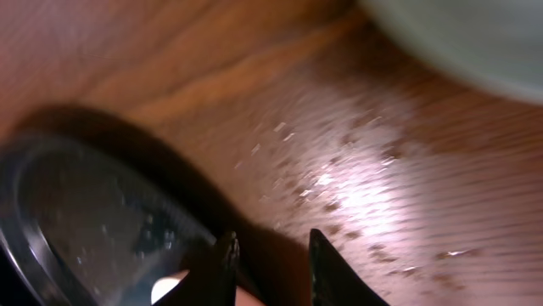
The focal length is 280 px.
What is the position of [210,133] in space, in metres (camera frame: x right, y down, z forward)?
(-0.037, -0.012, 0.174)

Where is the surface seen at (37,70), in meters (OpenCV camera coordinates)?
(-0.181, -0.064, 0.213)

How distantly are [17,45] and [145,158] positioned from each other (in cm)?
13.3

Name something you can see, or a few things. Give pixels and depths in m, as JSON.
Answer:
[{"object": "tray", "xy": [76, 222], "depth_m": 0.280}]

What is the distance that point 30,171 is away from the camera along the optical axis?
10.62 inches

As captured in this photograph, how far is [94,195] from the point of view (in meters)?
0.246

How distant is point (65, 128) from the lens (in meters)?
0.229

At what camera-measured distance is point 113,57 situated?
0.588 ft

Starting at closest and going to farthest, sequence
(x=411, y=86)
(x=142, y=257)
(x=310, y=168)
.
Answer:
1. (x=411, y=86)
2. (x=310, y=168)
3. (x=142, y=257)

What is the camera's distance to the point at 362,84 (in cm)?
12.9

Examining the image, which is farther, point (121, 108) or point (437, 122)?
point (121, 108)

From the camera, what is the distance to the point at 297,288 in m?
0.201

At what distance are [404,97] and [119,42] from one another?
0.169 meters

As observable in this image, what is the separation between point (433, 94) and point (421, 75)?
1.0 cm

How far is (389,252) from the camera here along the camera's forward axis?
0.524 ft

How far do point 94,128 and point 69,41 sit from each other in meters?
0.064

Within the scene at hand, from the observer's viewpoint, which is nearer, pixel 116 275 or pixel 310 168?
pixel 310 168

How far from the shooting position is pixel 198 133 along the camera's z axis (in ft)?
0.583
